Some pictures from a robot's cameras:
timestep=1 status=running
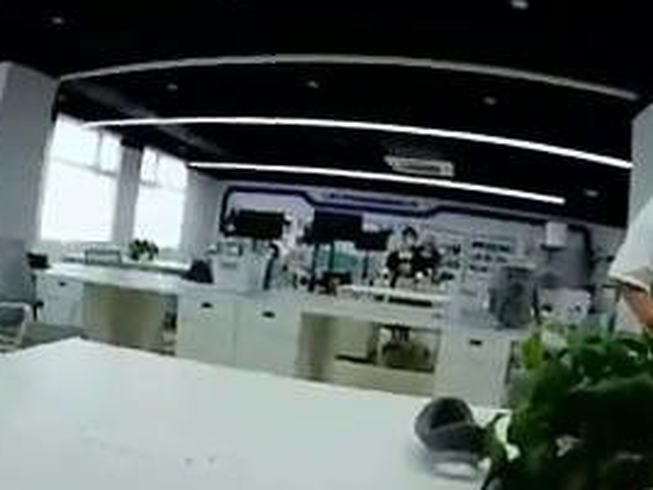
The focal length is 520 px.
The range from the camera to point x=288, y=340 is 2.76 m.
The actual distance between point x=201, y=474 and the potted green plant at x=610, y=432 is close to 0.53 m.
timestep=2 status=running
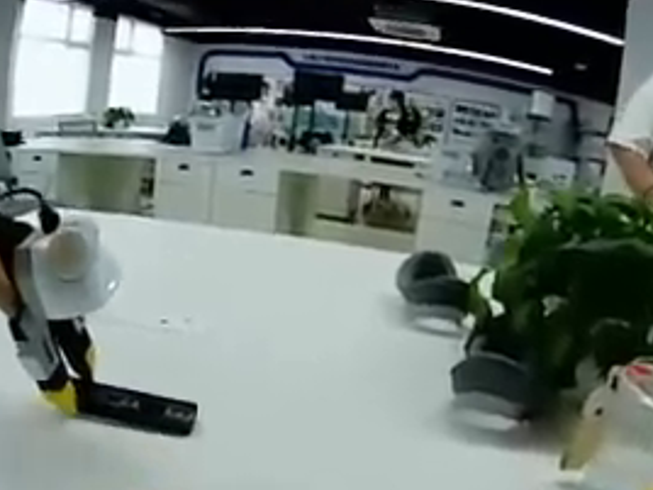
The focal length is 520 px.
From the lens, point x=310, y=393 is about 0.55 m away.
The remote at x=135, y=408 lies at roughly 0.45 m from the camera.
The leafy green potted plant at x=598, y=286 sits 0.49 m from the camera.
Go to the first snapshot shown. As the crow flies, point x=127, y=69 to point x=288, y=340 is 2.43 m.
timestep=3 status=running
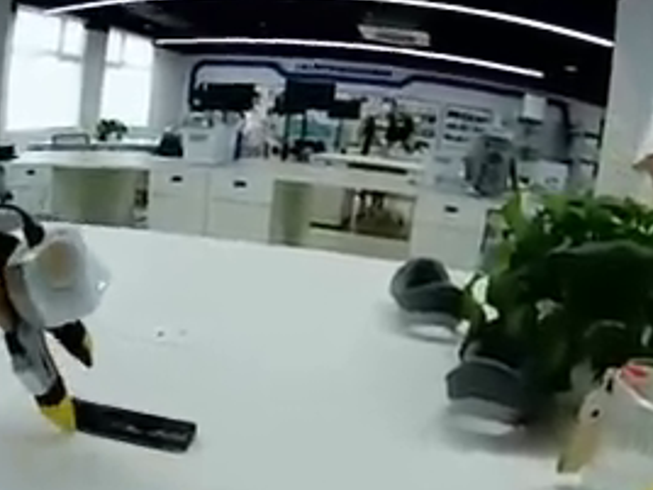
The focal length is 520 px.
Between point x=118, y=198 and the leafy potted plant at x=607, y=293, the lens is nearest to the leafy potted plant at x=607, y=293.
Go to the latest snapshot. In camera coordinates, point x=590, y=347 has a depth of 0.49 m.
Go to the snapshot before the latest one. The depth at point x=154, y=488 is 0.37 m.
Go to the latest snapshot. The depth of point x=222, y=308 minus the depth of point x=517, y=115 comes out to -3.35 m.
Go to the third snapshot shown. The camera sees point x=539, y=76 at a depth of 4.15 m.
